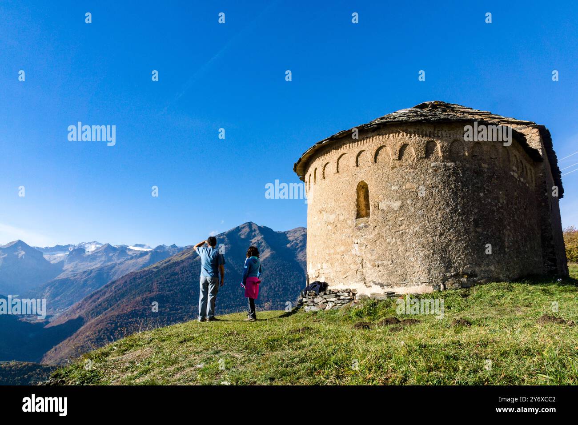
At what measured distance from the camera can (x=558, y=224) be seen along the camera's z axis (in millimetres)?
13359

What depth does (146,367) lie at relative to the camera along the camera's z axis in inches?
194

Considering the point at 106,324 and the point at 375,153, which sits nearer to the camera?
the point at 375,153

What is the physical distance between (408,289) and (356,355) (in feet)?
17.1

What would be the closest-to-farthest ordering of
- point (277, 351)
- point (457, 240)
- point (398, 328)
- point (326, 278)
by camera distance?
point (277, 351)
point (398, 328)
point (457, 240)
point (326, 278)

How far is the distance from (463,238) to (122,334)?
9.67 meters

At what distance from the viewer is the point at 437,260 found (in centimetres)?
871

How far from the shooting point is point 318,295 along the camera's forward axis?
10148mm

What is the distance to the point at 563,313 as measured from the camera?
6273mm

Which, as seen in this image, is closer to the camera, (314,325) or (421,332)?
(421,332)

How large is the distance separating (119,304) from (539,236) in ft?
285

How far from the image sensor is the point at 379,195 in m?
9.49

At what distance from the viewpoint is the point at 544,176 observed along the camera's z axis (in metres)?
12.0

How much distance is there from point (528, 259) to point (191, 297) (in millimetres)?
71471

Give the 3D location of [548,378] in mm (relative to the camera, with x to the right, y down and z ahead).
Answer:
(2596, 1663, 3162)

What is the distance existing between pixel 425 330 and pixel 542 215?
937 centimetres

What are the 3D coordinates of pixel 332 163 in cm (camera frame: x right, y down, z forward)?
(147, -165, 1071)

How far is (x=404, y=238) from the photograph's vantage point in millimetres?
8977

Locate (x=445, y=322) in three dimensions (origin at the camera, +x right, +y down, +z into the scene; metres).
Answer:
(3.14, 2.20, 6.34)

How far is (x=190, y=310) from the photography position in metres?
63.7
